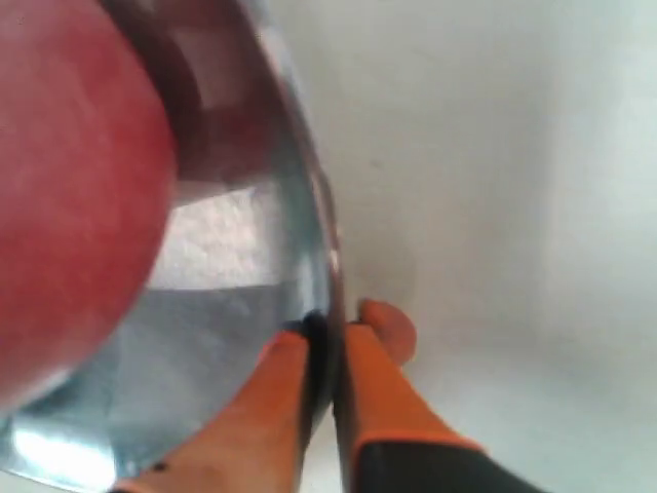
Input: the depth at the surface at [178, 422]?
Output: 15.1 centimeters
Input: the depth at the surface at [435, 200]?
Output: 13.6 centimeters
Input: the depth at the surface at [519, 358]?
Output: 13.5 centimeters
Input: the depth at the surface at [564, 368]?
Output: 13.1 centimeters
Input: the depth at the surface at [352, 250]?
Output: 14.8 centimeters
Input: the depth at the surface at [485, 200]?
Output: 13.1 centimeters
